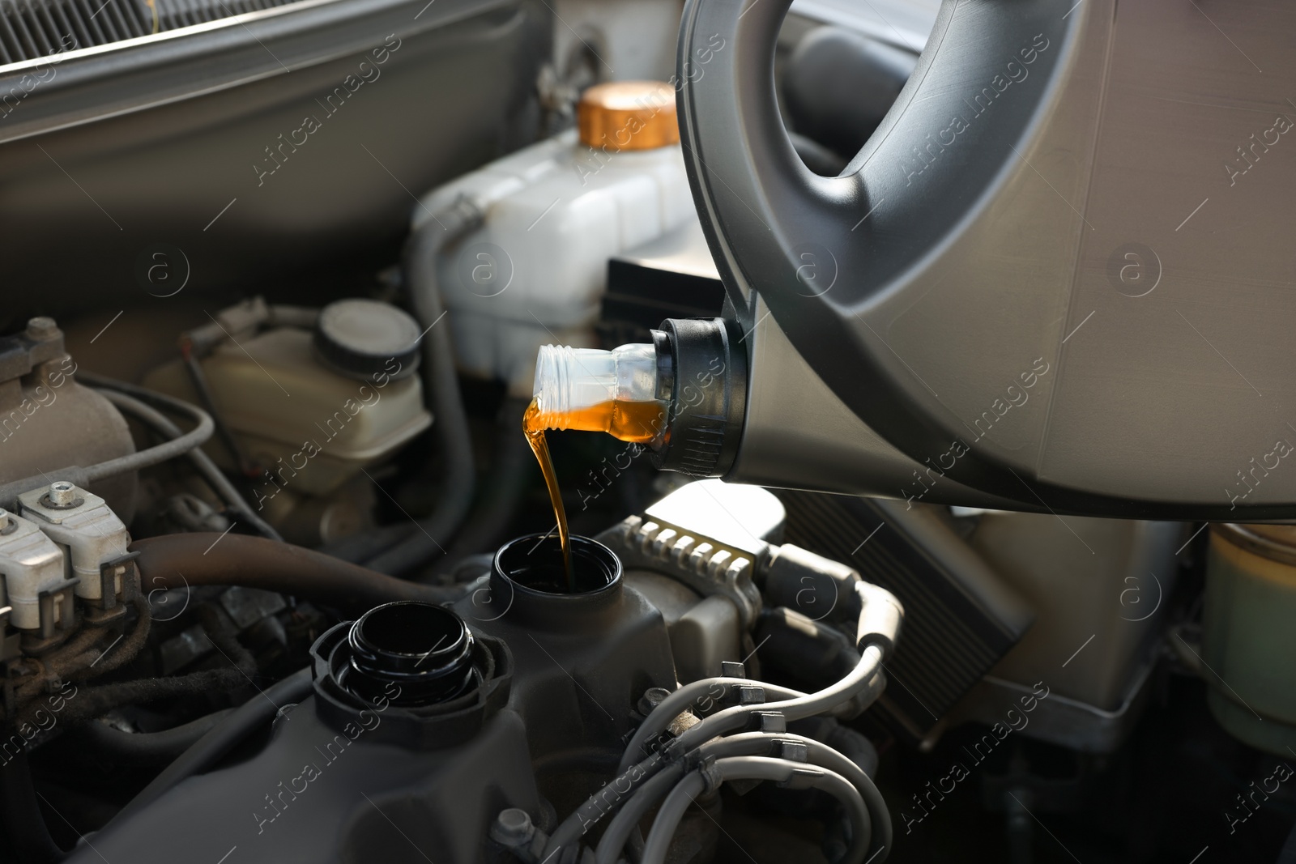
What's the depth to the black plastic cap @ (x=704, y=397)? 57.0 centimetres
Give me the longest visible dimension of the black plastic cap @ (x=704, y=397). 5.3 centimetres
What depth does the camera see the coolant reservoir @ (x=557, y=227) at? 89.0 centimetres
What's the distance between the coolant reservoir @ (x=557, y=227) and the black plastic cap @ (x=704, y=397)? 34.0 centimetres
